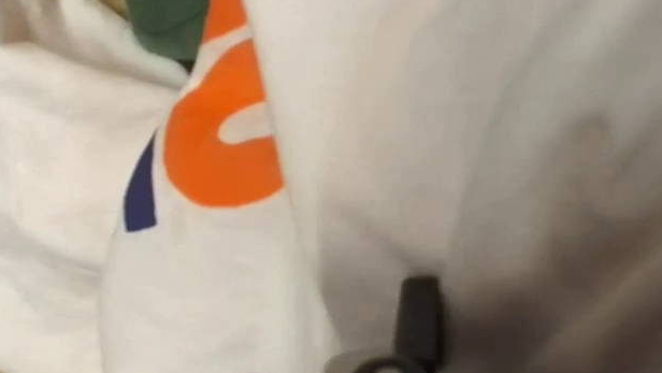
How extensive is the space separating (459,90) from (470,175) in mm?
16

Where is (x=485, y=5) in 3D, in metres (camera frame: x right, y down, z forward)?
(0.029, -0.034, 0.145)

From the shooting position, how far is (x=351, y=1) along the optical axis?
0.156m

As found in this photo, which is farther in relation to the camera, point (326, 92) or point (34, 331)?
point (34, 331)

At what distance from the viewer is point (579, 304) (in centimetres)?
12.9

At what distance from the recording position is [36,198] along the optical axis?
0.234 metres

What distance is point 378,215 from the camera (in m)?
0.153

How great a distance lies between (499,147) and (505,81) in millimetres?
13

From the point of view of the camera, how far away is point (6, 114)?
0.233m

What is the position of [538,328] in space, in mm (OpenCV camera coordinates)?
(36, 25, 132)

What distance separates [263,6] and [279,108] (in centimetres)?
2.0

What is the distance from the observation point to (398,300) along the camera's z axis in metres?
0.153

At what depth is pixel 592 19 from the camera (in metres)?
0.135

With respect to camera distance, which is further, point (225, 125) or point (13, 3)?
point (13, 3)

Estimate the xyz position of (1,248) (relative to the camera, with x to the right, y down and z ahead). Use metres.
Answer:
(-0.099, 0.019, 0.258)

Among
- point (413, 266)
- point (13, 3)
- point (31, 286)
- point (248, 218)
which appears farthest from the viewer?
point (31, 286)

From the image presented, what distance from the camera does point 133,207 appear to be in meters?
0.214

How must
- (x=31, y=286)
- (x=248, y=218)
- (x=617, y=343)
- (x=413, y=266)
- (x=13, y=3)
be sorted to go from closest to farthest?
1. (x=617, y=343)
2. (x=413, y=266)
3. (x=248, y=218)
4. (x=13, y=3)
5. (x=31, y=286)

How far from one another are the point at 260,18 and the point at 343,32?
0.68 inches

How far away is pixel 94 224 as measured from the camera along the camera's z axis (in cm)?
23.0

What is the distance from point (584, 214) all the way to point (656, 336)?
2.4 centimetres

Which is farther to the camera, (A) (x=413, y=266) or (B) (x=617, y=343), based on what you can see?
(A) (x=413, y=266)
